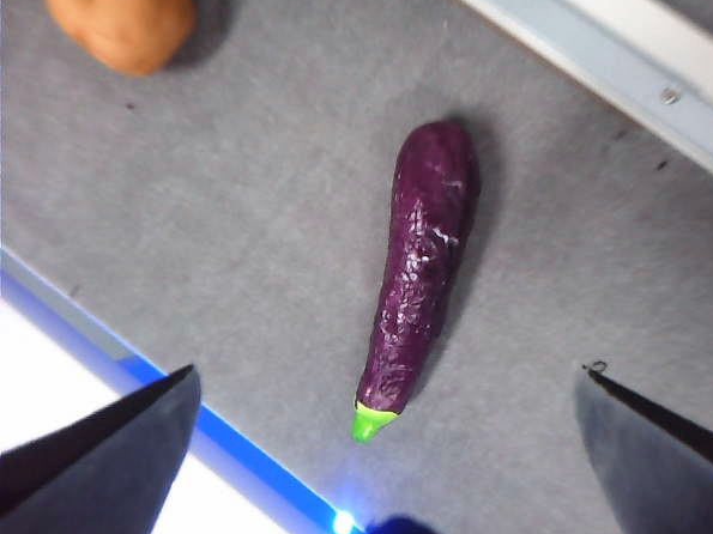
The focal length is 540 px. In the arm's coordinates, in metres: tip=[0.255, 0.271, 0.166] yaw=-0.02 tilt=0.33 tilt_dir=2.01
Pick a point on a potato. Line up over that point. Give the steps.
Potato: pixel (121, 24)
Going straight down, the gripper lands at: (430, 306)
Offset right in the picture ≈ -0.141 m
Offset up in the picture ≈ 0.128 m
Picture right, in the arm's axes = (cos(yaw), sin(yaw)) = (cos(-0.02), sin(-0.02)) = (1.000, -0.020)
Picture up, in the arm's axes = (-sin(yaw), cos(yaw)) = (0.020, 1.000)
Move = offset right × picture right + offset up × picture up = -0.141 × (1.000, -0.020) + 0.128 × (0.020, 1.000) = (-0.138, 0.131) m
Goal = tip + move = (0.255, 0.271) + (-0.138, 0.131) = (0.117, 0.402) m
Distance to move = √((-0.138)² + 0.131²) = 0.190 m
Lined up to begin with (within 0.02 m)? 0.190 ≥ 0.02, so no
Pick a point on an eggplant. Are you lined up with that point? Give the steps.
Eggplant: pixel (420, 264)
Going straight down, the gripper lands at: (430, 306)
Offset right in the picture ≈ -0.005 m
Offset up in the picture ≈ 0.022 m
Picture right, in the arm's axes = (cos(yaw), sin(yaw)) = (cos(-0.02), sin(-0.02)) = (1.000, -0.020)
Picture up, in the arm's axes = (-sin(yaw), cos(yaw)) = (0.020, 1.000)
Move = offset right × picture right + offset up × picture up = -0.005 × (1.000, -0.020) + 0.022 × (0.020, 1.000) = (-0.005, 0.022) m
Goal = tip + move = (0.255, 0.271) + (-0.005, 0.022) = (0.250, 0.293) m
Distance to move = √((-0.005)² + 0.022²) = 0.023 m
Lined up (within 0.02 m)? 0.023 ≥ 0.02, so no
